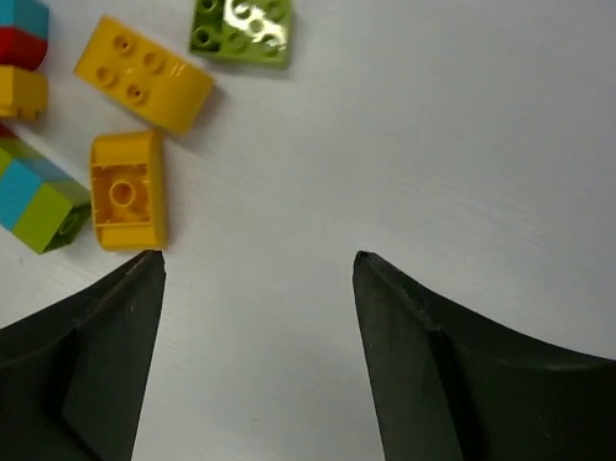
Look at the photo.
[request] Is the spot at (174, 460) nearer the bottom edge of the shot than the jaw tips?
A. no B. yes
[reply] B.
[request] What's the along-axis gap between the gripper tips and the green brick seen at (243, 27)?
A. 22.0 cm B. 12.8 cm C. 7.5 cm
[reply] B.
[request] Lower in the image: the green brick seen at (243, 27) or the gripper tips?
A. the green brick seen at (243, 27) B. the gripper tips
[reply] B.
